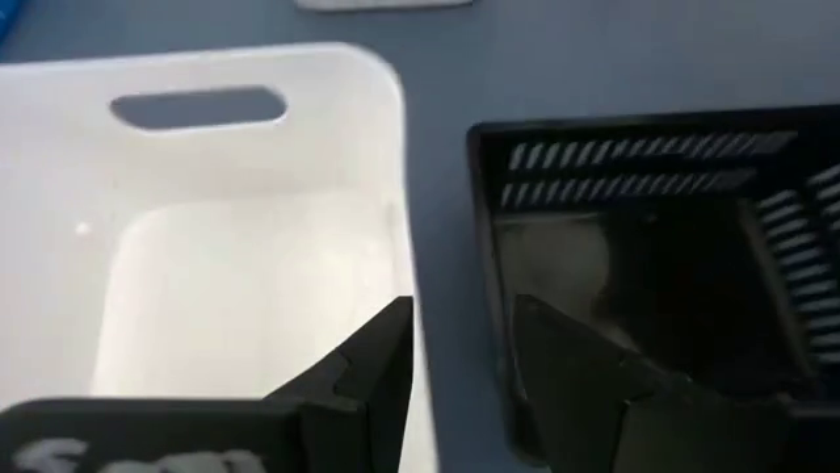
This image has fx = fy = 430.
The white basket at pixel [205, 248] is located 13.1cm from the end effector's fingertips.
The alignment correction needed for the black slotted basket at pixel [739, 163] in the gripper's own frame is 12.5cm to the right and 2.2cm up.
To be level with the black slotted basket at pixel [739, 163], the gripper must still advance 8.5cm.
